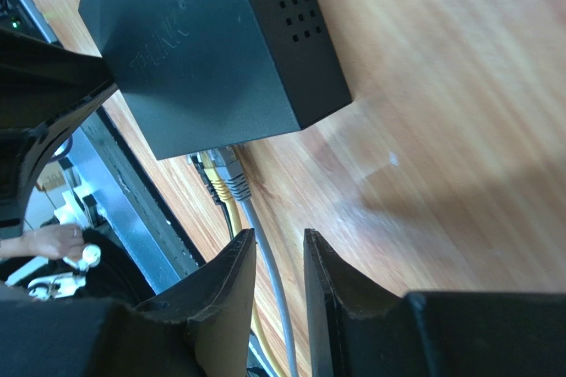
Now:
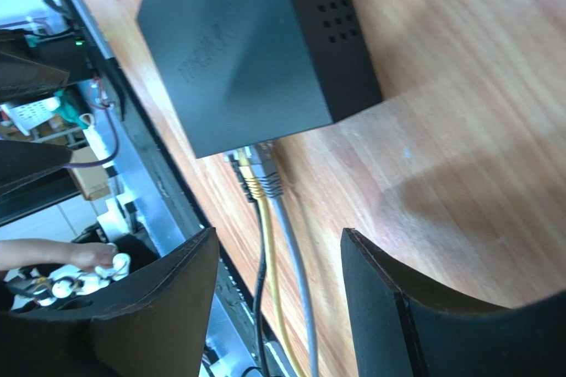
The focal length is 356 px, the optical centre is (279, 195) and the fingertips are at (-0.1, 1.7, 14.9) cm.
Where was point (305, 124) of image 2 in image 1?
[271, 129]
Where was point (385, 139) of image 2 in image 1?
[364, 138]
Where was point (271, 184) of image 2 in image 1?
[238, 187]
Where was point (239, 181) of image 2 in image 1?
[205, 183]
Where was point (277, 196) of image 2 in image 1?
[245, 199]
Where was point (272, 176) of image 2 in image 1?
[239, 179]
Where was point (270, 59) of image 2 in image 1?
[229, 60]
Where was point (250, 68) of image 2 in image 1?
[209, 69]
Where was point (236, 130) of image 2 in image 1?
[197, 134]
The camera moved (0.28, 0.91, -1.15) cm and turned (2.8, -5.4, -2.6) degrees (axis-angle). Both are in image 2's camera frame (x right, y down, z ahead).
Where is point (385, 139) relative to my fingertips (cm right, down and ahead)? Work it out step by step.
Match in image 1: (364, 138)
Lens distortion: small
Without the rotation = (364, 138) rotated by (-2.8, 5.4, 2.6) degrees = (402, 159)
Disparity in y = 159 - 139 = 20 px
Pixels from centre = 159 - 195 = -36 px
Depth = (focal length * move down - pixels from centre * move ahead) / disparity = (356 * 0.91 - (-36) * (-1.15)) / 20 = (323.96 - 41.4) / 20 = 282.56 / 20 = 14.1 cm
Right of the camera = (x - centre x) * depth / focal length = (385 - 279) * 14.1 / 356 = 4.2 cm
Down from the camera = (y - centre y) * depth / focal length = (139 - 195) * 14.1 / 356 = -2.2 cm
Offset = (right, down, depth) - fingertips = (4.2, -2.2, 14.1) - (-0.1, 1.7, 14.9) = (4.3, -3.9, -0.8) cm
Would closing now pinch that exact spot? no
